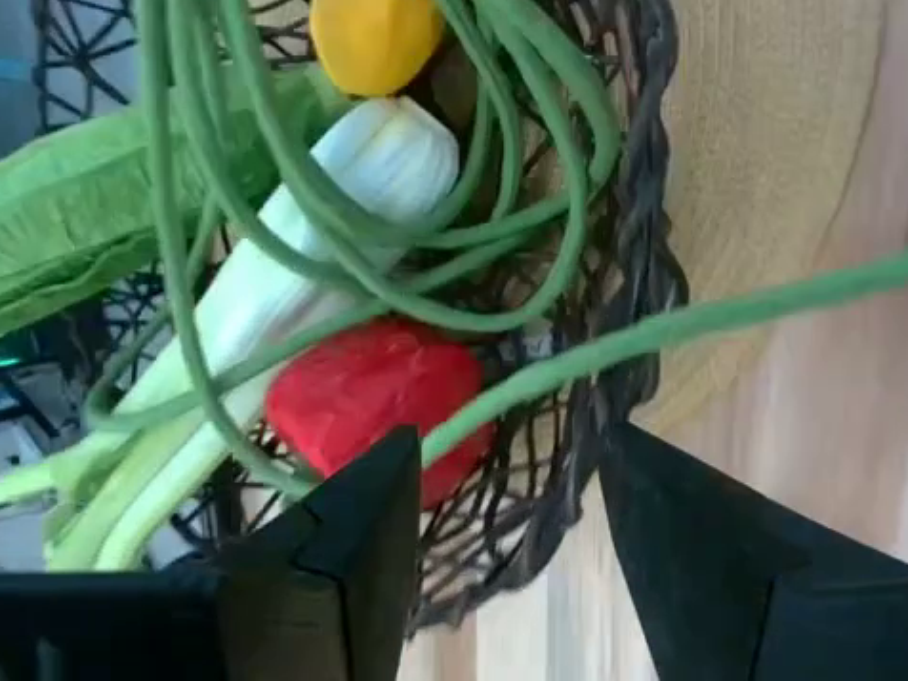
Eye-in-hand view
Which direction and how far sideways to align the fingertips with the red pepper located at 384,376? Answer in inches.
1.4 to the left
How far does the hand have to reach forward to get level with the red pepper located at 384,376? Answer in inches. Number only.
4.2
